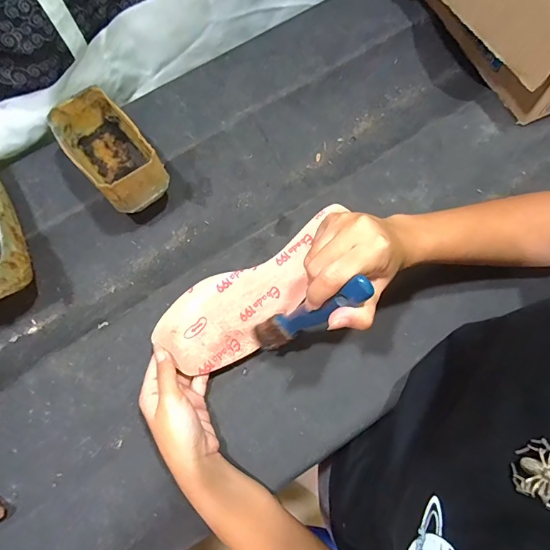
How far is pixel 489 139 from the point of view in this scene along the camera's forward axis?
1.520 ft

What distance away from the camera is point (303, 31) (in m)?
0.515

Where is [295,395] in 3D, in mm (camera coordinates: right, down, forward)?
(20, 119, 393)

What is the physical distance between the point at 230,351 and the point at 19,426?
0.223m

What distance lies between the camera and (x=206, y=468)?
1.097ft

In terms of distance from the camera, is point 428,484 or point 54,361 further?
point 54,361

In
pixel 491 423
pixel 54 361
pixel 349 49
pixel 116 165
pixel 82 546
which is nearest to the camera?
pixel 491 423

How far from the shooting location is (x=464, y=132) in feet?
1.529

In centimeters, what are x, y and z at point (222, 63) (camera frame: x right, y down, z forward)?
(-6.6, -26.7, 50.3)

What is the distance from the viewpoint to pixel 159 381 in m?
0.362

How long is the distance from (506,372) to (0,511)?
437 millimetres

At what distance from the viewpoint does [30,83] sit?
552mm

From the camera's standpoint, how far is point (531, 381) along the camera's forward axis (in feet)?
0.745

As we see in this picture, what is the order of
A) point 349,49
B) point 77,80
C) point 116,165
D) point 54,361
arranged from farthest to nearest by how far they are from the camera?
point 77,80 > point 349,49 > point 116,165 > point 54,361

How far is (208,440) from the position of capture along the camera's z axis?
356 millimetres

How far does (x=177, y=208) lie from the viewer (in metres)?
0.493

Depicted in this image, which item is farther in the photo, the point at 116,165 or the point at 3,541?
the point at 116,165

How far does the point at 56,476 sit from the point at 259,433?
0.199m

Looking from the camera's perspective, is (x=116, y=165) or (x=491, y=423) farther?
(x=116, y=165)

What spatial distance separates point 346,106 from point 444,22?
0.159 metres

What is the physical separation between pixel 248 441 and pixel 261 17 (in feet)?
2.391

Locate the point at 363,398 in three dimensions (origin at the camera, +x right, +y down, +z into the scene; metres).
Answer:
(0.087, 0.120, 0.389)

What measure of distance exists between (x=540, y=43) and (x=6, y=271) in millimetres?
555
